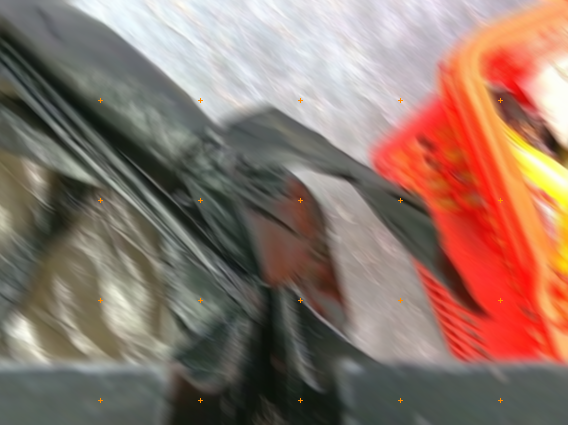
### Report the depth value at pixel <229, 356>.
approximately 8.1 cm

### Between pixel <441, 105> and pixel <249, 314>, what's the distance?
approximately 21.2 cm

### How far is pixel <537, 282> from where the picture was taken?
approximately 22.8 cm

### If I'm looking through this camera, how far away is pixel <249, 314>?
approximately 11.6 cm

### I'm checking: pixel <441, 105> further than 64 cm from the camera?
no

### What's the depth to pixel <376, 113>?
approximately 46.9 cm

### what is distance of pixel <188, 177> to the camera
approximately 14.6 cm

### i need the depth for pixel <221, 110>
approximately 44.3 cm

